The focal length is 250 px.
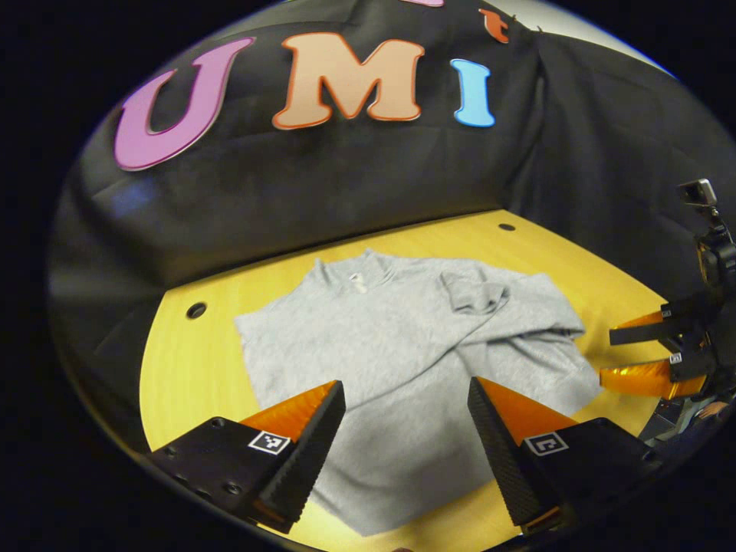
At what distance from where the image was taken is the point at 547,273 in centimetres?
39.5

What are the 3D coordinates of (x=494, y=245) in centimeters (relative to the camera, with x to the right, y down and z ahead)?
(29.0, -8.2, 50.8)

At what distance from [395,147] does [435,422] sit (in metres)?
0.548

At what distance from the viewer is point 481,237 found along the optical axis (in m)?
0.555

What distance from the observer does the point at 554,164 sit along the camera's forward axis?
0.489 metres

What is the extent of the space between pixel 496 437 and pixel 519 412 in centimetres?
2.0

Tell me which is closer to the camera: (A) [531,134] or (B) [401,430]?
(B) [401,430]

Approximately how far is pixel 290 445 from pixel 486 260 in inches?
19.23

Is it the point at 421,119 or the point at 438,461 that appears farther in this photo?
the point at 421,119

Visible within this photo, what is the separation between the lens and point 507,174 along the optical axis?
58.9cm

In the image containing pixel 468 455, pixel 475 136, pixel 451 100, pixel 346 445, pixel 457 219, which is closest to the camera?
pixel 468 455

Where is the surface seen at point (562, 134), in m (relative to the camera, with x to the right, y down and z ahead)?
(0.510, -0.465, 0.407)

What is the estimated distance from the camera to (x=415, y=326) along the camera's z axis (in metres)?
0.314

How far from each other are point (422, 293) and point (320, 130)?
1.281ft

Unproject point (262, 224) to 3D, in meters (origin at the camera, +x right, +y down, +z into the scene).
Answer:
(-0.223, -0.121, 0.469)

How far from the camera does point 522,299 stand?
0.306 metres

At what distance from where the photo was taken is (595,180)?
1.317 ft

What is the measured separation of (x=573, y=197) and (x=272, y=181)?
2.453 feet

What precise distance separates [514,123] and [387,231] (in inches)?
21.11

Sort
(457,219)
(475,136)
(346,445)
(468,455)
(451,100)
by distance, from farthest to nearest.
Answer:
(457,219) → (475,136) → (451,100) → (346,445) → (468,455)

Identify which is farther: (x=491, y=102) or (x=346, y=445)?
(x=491, y=102)

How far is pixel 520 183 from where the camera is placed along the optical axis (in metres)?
0.622

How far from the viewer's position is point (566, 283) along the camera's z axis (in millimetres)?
359
